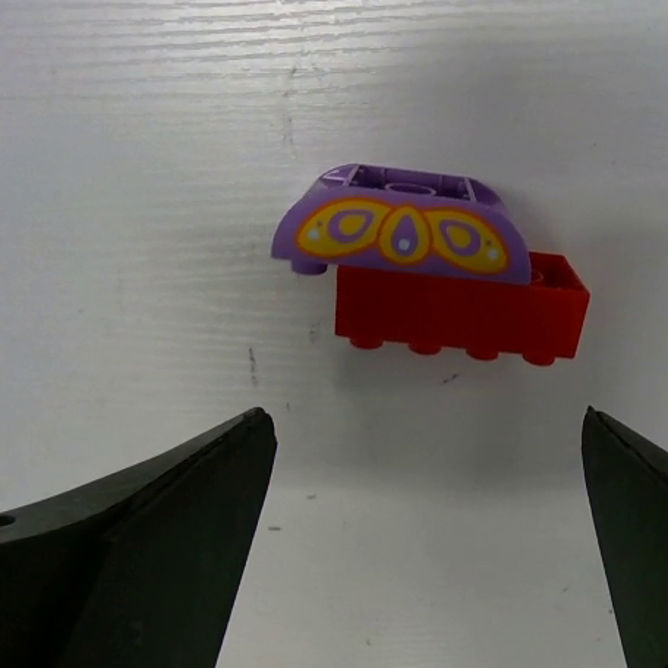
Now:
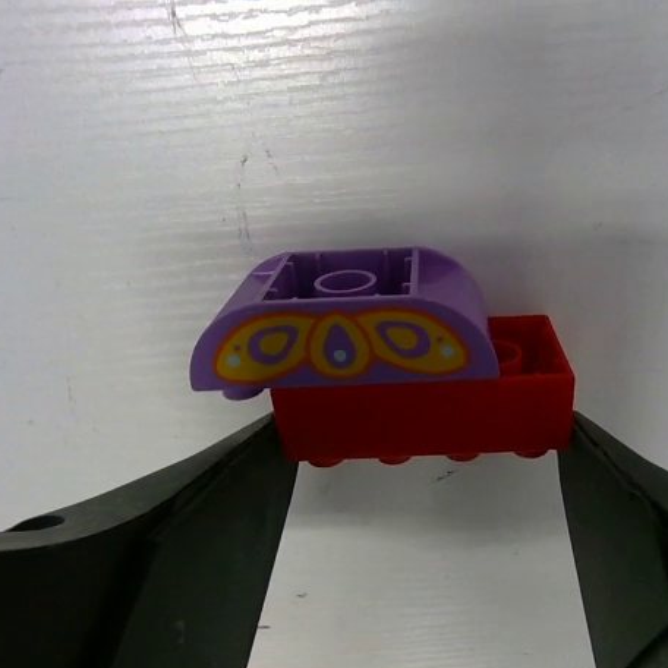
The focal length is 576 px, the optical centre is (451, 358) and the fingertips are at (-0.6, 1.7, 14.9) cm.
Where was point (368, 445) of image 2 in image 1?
[409, 330]
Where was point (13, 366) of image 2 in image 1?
[72, 257]
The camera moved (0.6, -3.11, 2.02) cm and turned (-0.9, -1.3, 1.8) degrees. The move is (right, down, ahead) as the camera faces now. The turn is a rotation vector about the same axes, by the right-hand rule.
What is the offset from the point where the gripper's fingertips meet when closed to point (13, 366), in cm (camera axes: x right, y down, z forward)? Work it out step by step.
In image 1: (72, 257)
Lens distortion: small
Corrected for the turn = (72, 257) rotated by (0.9, 1.3, -1.8) degrees = (86, 261)
Shift in y = 261 - 366 = -105 px
Pixels from centre = 261 - 358 = -97 px
Depth = (focal length * move down - pixels from centre * move ahead) / shift = (576 * (-3.11) - (-97) * 2.02) / (-105) = (-1791.36 - (-195.94)) / (-105) = -1595.42 / (-105) = 15.2 cm
Right of the camera ~ -11.8 cm
Down from the camera ~ 0.2 cm
From the fingertips = (right, down, depth) - fingertips = (-11.8, 0.2, 15.2) - (-0.6, 1.7, 14.9) = (-11.2, -1.5, 0.3) cm
Is that point where the fingertips would close? no
